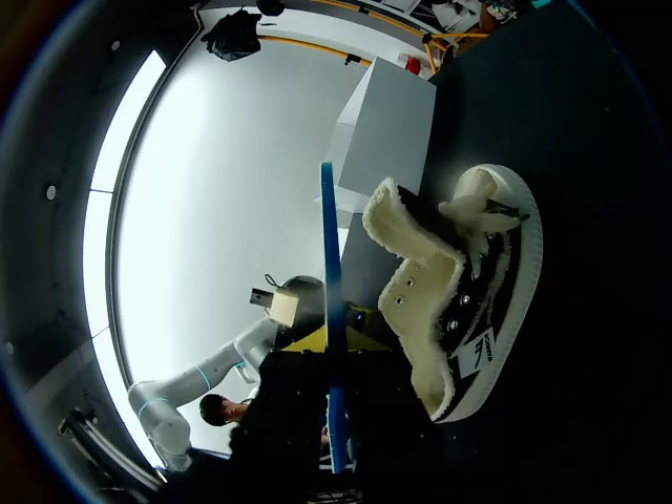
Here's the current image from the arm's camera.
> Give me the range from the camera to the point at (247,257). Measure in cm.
145.3 cm
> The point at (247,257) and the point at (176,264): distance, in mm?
576 mm
